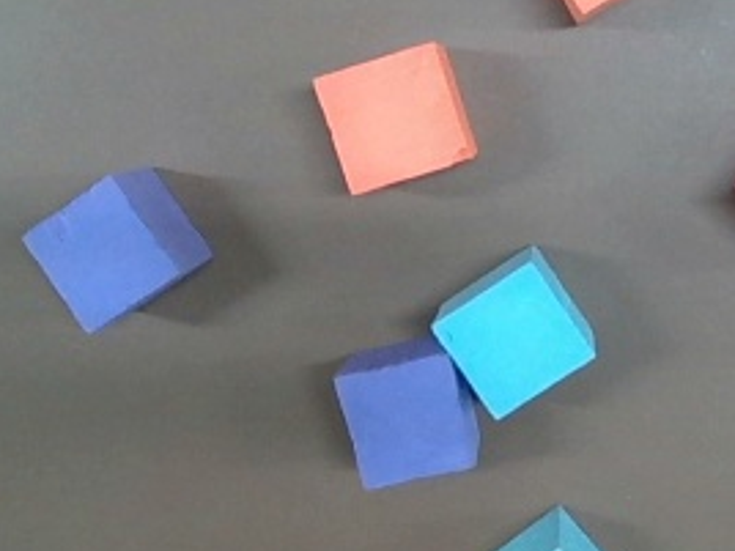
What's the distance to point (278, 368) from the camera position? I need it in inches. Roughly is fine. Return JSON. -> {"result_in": 24}
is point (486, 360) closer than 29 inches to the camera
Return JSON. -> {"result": true}
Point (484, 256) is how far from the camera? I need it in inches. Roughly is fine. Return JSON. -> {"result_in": 23}
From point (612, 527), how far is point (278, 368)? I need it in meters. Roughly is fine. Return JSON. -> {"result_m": 0.21}
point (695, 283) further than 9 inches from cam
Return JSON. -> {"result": true}
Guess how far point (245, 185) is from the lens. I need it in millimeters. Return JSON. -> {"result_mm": 593}
